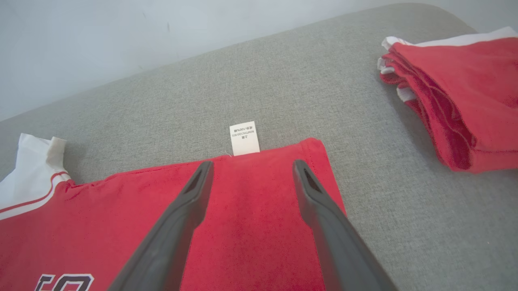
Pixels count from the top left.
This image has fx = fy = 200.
### Does the left side of the frame lie nearer to the red garment @ (461, 78) than the right side does?
no

### Which direction, left or right, would you tug the red garment @ (461, 78) to get it nearer the middle of the image?
left

